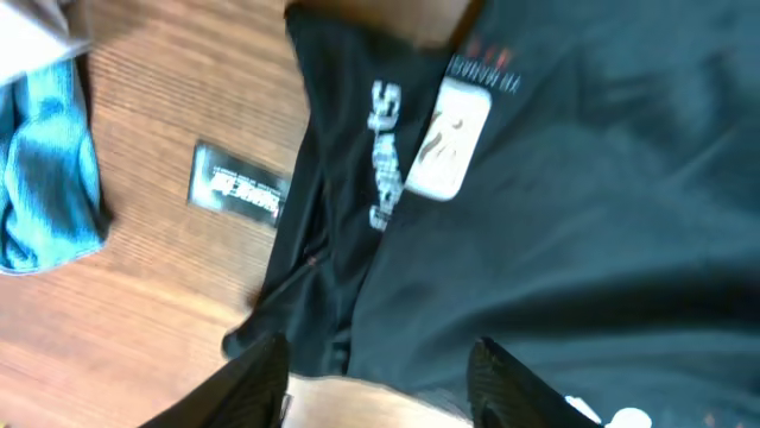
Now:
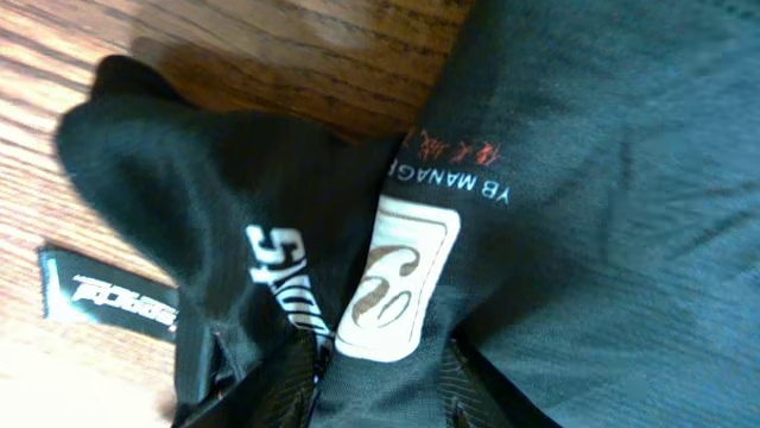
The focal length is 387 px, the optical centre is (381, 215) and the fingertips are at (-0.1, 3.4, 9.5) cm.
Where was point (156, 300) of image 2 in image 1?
[268, 186]
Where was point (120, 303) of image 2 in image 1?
[240, 194]
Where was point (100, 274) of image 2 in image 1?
[231, 166]
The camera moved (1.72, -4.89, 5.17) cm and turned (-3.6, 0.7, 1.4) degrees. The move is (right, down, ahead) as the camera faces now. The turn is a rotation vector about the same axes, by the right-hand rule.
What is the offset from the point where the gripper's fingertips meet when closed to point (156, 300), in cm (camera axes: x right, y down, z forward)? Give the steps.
Same point in image 1: (268, 186)
Lens distortion: small
Without the rotation = (268, 186) rotated by (3.6, -0.7, -1.4) degrees = (261, 164)
Disparity in y = 164 - 300 = -136 px
Pixels from centre = 164 - 215 = -51 px
Depth = (focal length · move down - pixels from centre · move ahead) / disparity = (387 · (-4.89) - (-51) · 5.17) / (-136) = (-1892.43 - (-263.67)) / (-136) = -1628.76 / (-136) = 12.0 cm
Right of the camera = (x - centre x) · depth / focal length = (156 - 381) · 12.0 / 387 = -7.0 cm
Down from the camera = (y - centre y) · depth / focal length = (300 - 215) · 12.0 / 387 = 2.6 cm
From the fingertips = (right, down, depth) - fingertips = (-7.0, 2.6, 12.0) - (-0.1, 3.4, 9.5) = (-6.9, -0.8, 2.5) cm
Between the fingers? no
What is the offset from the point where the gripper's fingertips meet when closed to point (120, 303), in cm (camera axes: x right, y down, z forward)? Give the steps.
Same point in image 1: (240, 194)
Lens distortion: small
Without the rotation = (240, 194) rotated by (3.6, -0.7, -1.4) degrees = (233, 173)
Disparity in y = 173 - 303 = -130 px
Pixels from centre = 173 - 215 = -42 px
Depth = (focal length · move down - pixels from centre · move ahead) / disparity = (387 · (-4.89) - (-42) · 5.17) / (-130) = (-1892.43 - (-217.14)) / (-130) = -1675.29 / (-130) = 12.9 cm
Right of the camera = (x - centre x) · depth / focal length = (120 - 381) · 12.9 / 387 = -8.7 cm
Down from the camera = (y - centre y) · depth / focal length = (303 - 215) · 12.9 / 387 = 2.9 cm
From the fingertips = (right, down, depth) - fingertips = (-8.7, 2.9, 12.9) - (-0.1, 3.4, 9.5) = (-8.6, -0.5, 3.4) cm
Between the fingers? no
